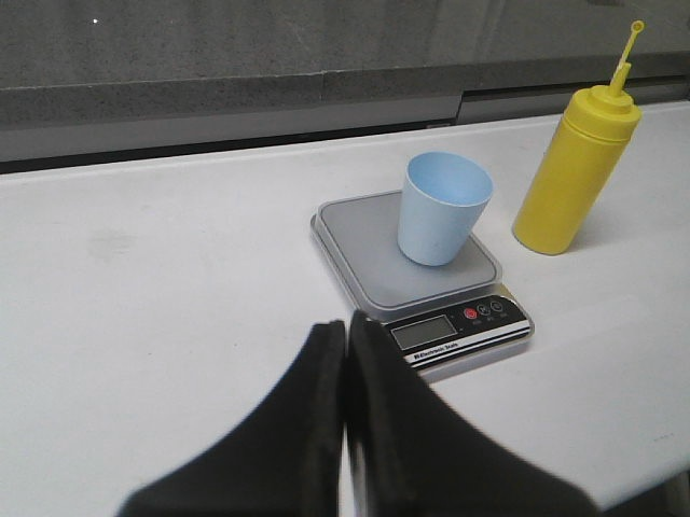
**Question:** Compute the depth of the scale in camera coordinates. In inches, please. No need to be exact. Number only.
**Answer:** 19

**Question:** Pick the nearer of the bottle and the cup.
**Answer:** cup

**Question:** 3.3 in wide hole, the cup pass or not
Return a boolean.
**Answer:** true

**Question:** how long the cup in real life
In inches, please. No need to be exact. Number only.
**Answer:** 4

